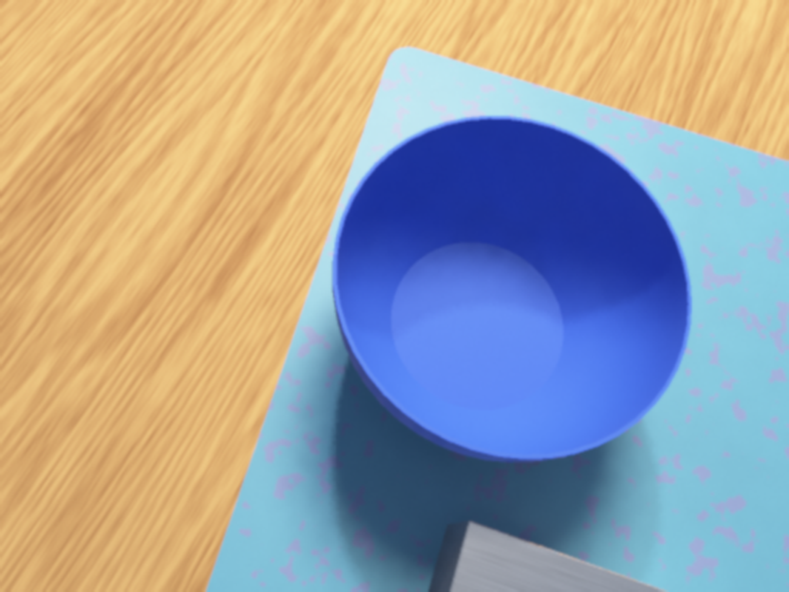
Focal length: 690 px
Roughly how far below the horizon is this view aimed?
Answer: 69 deg
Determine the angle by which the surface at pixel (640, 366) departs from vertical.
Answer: 15 deg
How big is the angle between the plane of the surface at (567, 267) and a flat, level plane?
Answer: 47 deg
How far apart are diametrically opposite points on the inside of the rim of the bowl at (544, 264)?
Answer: 5.4 in
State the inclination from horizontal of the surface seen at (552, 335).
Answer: 0 deg
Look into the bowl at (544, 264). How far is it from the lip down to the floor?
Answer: 2.5 in
